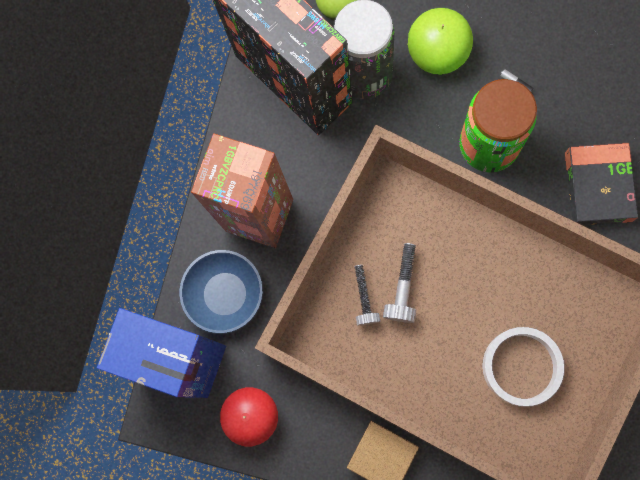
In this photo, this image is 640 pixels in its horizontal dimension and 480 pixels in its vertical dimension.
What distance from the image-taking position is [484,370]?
1018 mm

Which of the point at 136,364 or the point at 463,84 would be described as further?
the point at 463,84

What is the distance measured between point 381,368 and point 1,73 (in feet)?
2.151

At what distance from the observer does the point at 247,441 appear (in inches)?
38.90

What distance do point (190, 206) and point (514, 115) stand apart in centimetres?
41.9

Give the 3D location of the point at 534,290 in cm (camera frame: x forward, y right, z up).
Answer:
(104.7, 26.2, -6.2)

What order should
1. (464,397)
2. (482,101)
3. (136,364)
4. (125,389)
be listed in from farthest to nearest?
(125,389) > (464,397) > (482,101) > (136,364)

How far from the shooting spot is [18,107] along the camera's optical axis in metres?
1.249

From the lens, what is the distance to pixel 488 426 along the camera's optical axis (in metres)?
1.020

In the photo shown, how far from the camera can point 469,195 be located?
1.060 m

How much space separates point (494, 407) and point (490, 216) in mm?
233

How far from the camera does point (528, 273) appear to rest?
3.448 ft

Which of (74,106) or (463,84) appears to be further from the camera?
(74,106)

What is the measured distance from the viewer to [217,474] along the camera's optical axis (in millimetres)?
1719

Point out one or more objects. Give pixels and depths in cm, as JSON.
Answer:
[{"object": "bolt", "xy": [403, 290], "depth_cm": 103.0}]

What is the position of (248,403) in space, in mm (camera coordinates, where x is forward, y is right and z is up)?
(987, -82, -188)

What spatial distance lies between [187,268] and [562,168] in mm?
483

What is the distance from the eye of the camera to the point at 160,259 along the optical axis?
180.9cm
